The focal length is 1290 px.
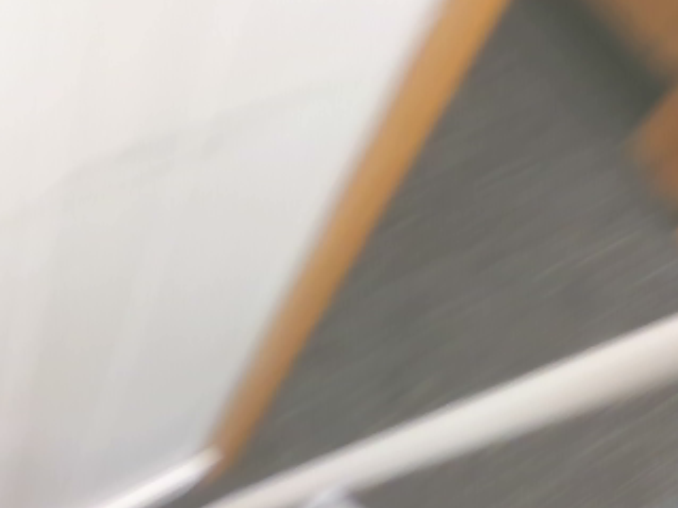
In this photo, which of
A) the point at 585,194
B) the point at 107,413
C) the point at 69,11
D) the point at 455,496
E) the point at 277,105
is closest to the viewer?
the point at 69,11

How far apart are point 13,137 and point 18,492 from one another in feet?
2.07

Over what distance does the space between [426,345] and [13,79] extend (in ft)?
4.30

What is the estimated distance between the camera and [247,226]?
1.06 m

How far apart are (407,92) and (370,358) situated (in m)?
0.89

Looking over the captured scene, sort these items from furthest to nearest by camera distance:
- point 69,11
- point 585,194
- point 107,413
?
1. point 585,194
2. point 107,413
3. point 69,11

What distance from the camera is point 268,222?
1088 mm

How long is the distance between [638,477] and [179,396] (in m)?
0.76

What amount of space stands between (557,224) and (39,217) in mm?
1440

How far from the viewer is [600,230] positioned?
2.16 m

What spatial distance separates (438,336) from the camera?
76.00 inches

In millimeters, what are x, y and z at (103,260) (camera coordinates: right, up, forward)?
(-170, -5, 925)

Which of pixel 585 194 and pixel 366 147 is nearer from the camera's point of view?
pixel 366 147

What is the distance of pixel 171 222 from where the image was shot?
947 mm

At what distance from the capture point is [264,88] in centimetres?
86.4

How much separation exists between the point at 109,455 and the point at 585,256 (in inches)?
40.41

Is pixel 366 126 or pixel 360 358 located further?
pixel 360 358

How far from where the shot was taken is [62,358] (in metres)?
1.03

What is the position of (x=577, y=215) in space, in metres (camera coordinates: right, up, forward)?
(0.395, 0.063, 2.164)

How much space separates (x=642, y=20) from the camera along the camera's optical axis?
8.498 feet

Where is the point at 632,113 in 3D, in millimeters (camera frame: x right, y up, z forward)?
(536, 256, 2403)

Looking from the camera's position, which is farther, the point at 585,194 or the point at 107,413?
the point at 585,194

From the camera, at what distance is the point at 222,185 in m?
0.95
